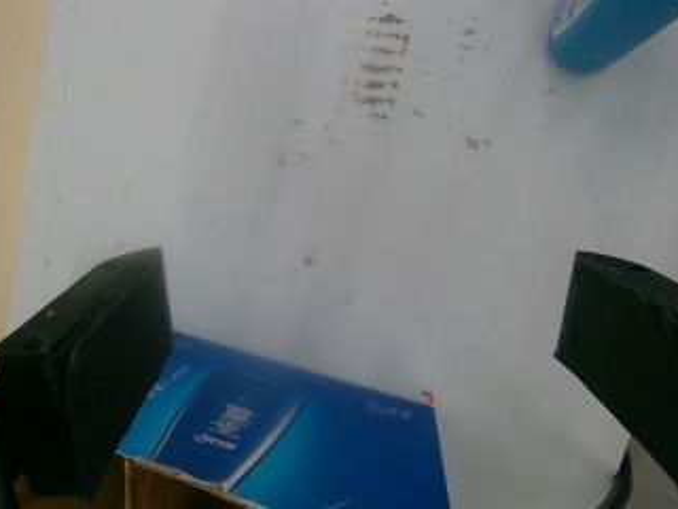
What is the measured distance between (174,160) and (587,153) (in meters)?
0.298

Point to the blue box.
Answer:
(295, 435)

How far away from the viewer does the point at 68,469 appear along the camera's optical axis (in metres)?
0.065

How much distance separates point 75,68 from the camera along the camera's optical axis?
0.352 meters

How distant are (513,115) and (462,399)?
0.680ft

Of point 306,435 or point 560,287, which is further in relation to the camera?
point 560,287

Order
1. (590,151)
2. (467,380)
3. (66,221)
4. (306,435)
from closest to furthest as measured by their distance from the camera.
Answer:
(306,435), (590,151), (467,380), (66,221)

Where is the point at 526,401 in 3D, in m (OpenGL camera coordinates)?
(0.137, -0.108, -0.342)

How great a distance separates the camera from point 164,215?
14.05 inches

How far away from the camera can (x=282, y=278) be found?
0.351m

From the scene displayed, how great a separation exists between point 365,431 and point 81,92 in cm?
33.1

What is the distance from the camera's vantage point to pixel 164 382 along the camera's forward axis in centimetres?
27.8

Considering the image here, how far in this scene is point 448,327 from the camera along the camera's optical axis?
0.342 m

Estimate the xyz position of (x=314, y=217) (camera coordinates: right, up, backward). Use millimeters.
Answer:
(-19, 28, -343)

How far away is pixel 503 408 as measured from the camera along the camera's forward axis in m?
0.344

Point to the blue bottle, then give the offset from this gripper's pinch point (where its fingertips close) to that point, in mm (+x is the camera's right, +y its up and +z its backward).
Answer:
(611, 26), offset (135, 125, -128)

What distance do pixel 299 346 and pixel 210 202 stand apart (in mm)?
131

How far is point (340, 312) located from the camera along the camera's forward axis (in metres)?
0.349

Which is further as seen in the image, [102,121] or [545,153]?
[102,121]
